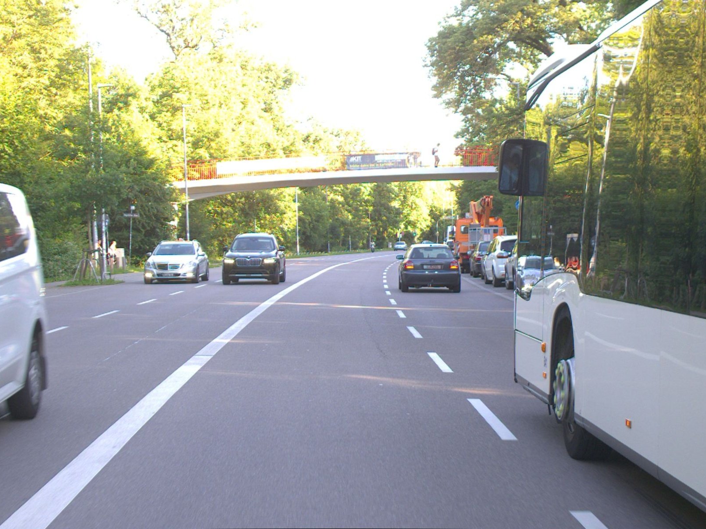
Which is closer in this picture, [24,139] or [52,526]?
[52,526]

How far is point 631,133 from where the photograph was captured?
891cm

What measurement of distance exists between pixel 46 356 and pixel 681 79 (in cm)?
663

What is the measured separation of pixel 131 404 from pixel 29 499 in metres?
5.14

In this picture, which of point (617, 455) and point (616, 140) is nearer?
point (617, 455)

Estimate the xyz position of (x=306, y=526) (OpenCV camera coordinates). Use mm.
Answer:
(-251, 1388, 8055)

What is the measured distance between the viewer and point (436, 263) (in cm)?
4216

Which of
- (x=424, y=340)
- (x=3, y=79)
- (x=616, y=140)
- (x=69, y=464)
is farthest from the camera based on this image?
(x=3, y=79)

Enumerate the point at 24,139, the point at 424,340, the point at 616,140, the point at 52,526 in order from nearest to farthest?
1. the point at 52,526
2. the point at 616,140
3. the point at 424,340
4. the point at 24,139

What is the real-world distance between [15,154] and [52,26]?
15.3m

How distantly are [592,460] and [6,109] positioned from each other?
50594mm

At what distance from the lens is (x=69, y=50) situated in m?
71.5

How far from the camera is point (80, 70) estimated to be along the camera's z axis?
72.5 meters

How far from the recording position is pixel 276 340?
881 inches

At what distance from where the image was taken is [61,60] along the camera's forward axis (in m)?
71.2

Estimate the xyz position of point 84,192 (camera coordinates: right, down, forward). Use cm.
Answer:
(-908, -242, 5111)

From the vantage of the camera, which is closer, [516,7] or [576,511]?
[576,511]

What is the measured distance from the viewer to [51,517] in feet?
27.0

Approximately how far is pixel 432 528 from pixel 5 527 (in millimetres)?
2261

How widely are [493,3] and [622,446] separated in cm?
6756

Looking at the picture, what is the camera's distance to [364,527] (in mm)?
8152

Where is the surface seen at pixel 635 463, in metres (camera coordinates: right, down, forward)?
(1.79, 1.25, 9.58)

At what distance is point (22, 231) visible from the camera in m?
12.1
